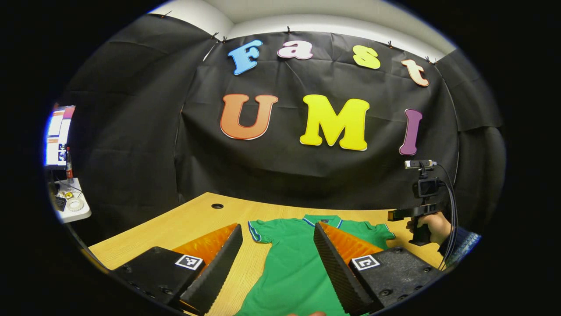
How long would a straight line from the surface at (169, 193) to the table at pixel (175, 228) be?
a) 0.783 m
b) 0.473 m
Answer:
b
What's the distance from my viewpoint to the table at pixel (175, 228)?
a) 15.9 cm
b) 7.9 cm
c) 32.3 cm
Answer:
c
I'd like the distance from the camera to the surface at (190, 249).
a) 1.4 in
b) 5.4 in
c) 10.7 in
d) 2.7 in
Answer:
d
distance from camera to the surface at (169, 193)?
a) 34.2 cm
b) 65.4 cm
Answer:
b
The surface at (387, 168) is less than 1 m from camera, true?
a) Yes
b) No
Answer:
a
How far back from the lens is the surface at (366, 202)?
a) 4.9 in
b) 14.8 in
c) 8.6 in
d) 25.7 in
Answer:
d
